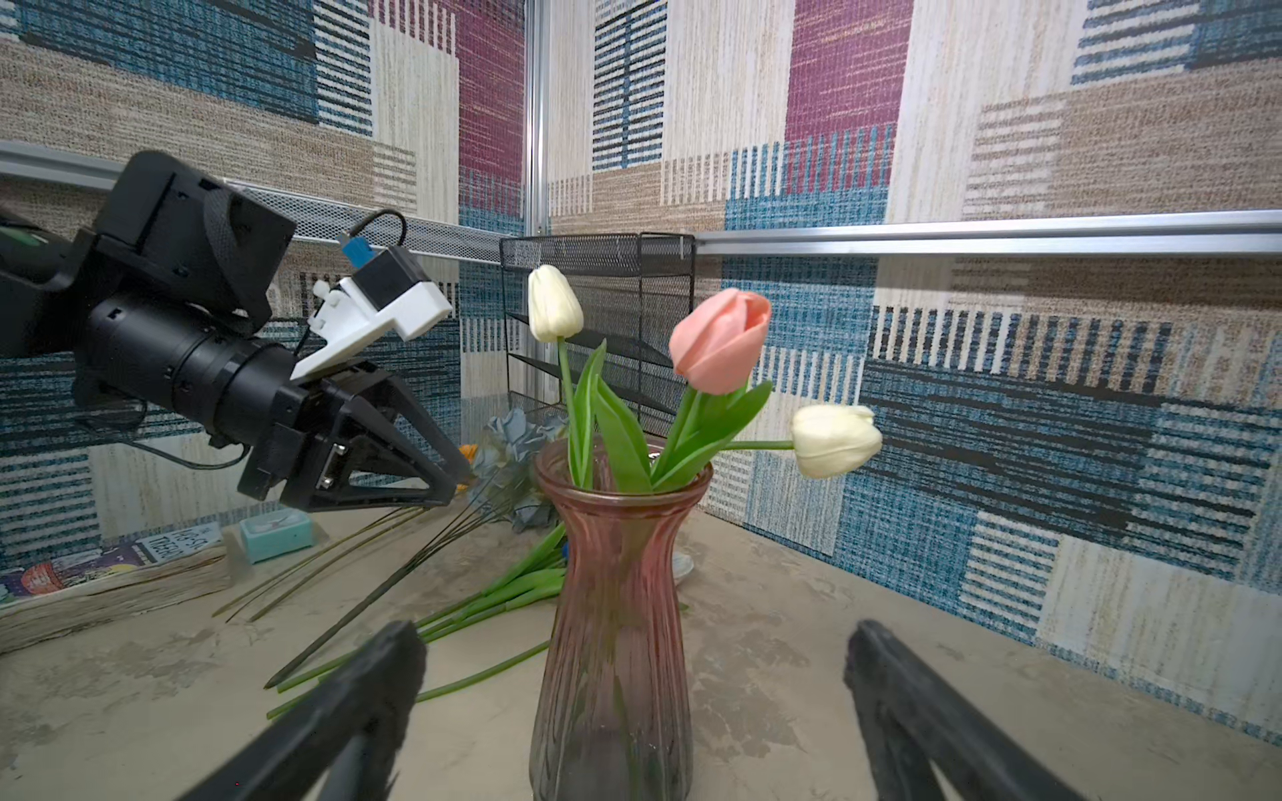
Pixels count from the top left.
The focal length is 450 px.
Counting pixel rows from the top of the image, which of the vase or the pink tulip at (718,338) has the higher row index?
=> the vase
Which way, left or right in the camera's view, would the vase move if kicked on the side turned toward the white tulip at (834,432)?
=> left
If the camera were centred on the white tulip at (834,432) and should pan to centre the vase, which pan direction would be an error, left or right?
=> right
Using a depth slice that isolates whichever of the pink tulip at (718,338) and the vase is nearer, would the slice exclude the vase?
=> yes
